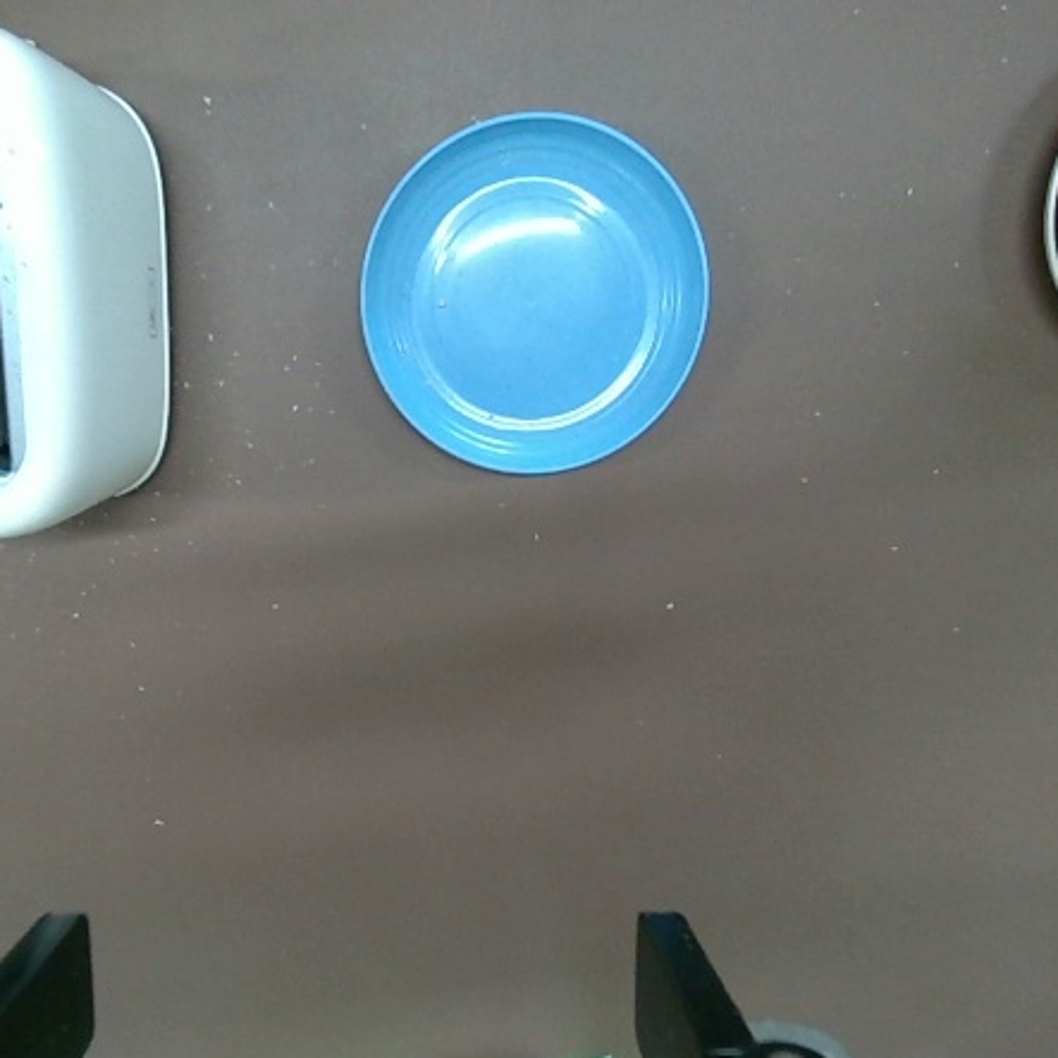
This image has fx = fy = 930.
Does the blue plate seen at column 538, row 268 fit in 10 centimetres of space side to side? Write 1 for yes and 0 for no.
0

